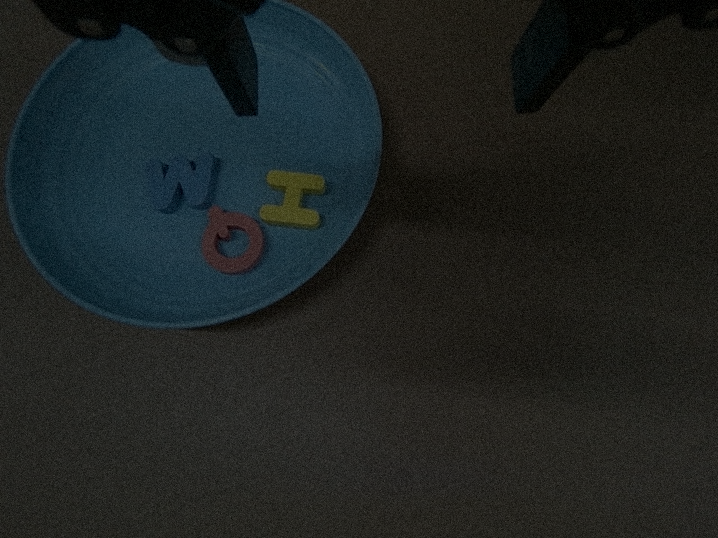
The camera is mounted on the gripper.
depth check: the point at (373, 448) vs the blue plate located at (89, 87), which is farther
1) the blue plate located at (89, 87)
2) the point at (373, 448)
1
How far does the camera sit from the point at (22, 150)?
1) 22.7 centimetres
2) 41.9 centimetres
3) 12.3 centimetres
1
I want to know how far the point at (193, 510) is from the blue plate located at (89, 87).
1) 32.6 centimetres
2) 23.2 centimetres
2
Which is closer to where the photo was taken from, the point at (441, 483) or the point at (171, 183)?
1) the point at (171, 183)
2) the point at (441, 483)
2
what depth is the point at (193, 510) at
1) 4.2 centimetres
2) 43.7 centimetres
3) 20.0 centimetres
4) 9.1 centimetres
3
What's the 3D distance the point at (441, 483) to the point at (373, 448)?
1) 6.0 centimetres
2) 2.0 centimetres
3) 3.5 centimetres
3
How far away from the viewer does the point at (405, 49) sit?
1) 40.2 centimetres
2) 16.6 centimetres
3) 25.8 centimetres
3
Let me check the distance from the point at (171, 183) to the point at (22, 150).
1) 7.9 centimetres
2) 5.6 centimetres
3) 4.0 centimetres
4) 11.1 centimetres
1
